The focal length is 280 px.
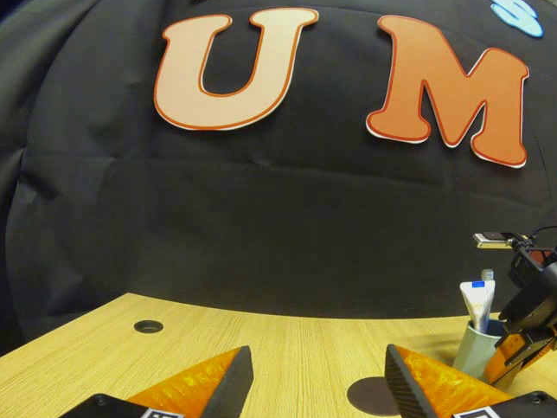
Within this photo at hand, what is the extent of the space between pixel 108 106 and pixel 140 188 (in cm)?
24.2

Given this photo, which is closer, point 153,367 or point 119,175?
point 153,367

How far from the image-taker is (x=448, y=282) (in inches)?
19.48

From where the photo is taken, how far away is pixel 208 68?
47.3 centimetres

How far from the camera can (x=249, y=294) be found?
0.55 m

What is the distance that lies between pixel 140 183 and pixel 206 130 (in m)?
0.18

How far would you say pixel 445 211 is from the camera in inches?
18.35

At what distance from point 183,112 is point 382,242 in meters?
0.48

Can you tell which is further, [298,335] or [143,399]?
[298,335]

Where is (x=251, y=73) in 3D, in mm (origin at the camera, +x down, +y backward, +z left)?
(-290, -464, 59)

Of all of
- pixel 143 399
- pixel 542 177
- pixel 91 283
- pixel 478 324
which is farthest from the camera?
pixel 91 283

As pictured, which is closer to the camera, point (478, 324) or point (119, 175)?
point (478, 324)

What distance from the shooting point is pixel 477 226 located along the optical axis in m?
0.46

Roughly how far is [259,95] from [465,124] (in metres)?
0.39

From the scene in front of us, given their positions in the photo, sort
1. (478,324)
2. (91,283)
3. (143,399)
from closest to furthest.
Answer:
(143,399)
(478,324)
(91,283)

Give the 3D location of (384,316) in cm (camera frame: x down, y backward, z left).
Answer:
(26.5, -52.8, -22.7)

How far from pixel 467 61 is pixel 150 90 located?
65.9 centimetres

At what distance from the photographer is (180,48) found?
0.47 m

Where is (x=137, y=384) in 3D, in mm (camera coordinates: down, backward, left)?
(263, -273, 208)

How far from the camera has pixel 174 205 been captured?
0.52 metres

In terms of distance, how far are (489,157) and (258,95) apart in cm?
46.7

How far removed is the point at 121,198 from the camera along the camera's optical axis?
0.53 metres

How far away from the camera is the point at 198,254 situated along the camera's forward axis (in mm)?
537
